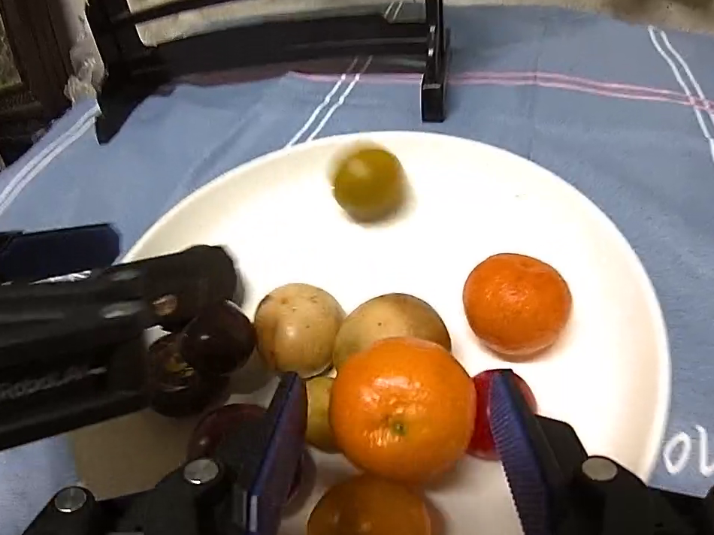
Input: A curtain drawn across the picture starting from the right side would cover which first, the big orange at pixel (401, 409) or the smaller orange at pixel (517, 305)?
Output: The smaller orange.
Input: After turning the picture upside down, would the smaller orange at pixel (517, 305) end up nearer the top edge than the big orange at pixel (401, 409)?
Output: No.
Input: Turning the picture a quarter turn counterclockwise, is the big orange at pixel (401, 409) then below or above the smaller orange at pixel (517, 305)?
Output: Below.
